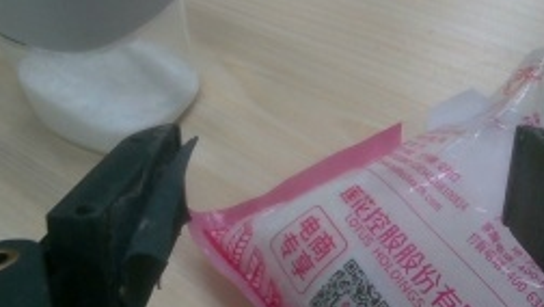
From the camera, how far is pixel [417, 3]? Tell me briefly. The distance between the lens and pixel [417, 3] is 0.331 m.
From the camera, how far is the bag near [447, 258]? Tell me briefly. The distance between the lens and the bag near [447, 258] is 0.134 m.
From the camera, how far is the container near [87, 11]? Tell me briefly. The distance between the lens and the container near [87, 11] is 0.178 m.
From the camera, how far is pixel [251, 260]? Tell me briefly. The distance between the lens and pixel [251, 260] is 0.181 m.
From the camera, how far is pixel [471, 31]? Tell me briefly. The distance between the lens and pixel [471, 31] is 0.307 m.
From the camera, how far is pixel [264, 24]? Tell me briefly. The distance between the lens and pixel [264, 24] is 0.316 m.
